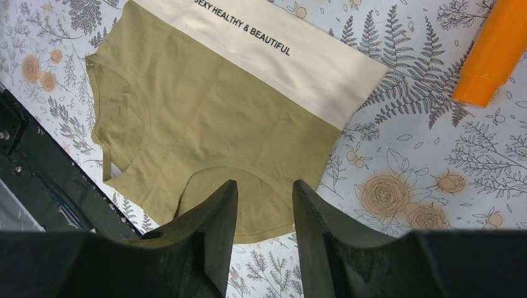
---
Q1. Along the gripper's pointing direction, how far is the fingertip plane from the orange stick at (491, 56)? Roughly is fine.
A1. Roughly 101 millimetres.

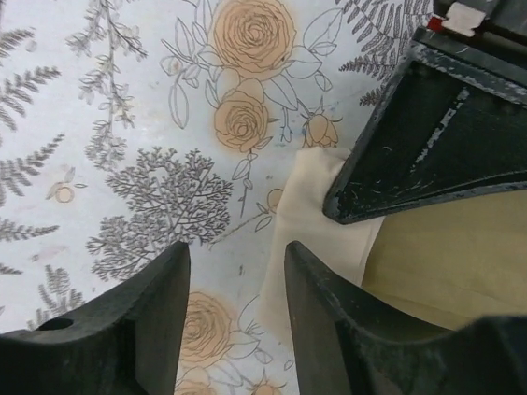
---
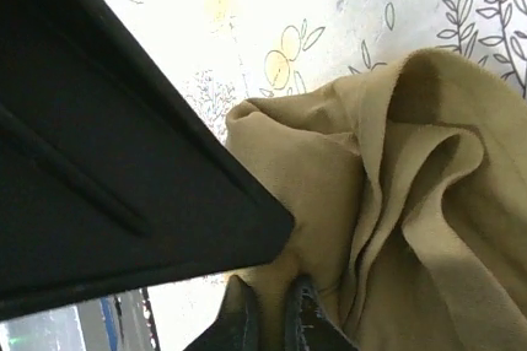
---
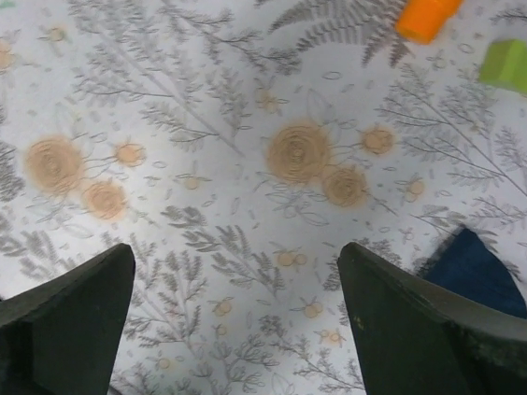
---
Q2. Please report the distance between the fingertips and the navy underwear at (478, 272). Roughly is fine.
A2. My estimate: 230 millimetres.

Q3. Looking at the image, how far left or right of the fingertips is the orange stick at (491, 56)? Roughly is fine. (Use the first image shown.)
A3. I'd say 169 millimetres right.

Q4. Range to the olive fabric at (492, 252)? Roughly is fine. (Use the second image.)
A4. Approximately 207 millimetres.

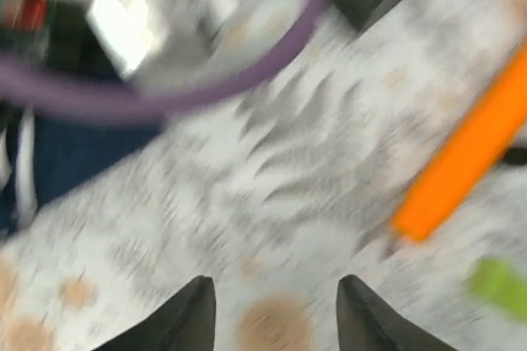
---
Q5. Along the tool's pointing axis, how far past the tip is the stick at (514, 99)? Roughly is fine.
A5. 196 millimetres.

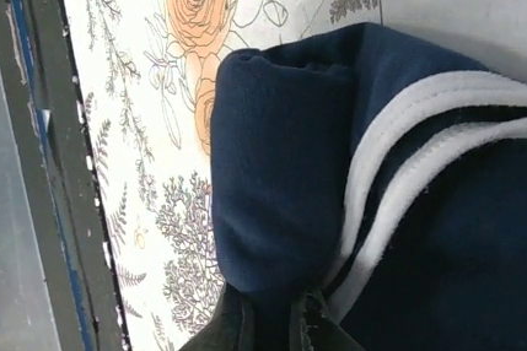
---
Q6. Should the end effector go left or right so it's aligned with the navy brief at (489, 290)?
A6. Looks like right.

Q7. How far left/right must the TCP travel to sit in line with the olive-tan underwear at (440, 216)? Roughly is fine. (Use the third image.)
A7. About 35 millimetres right.

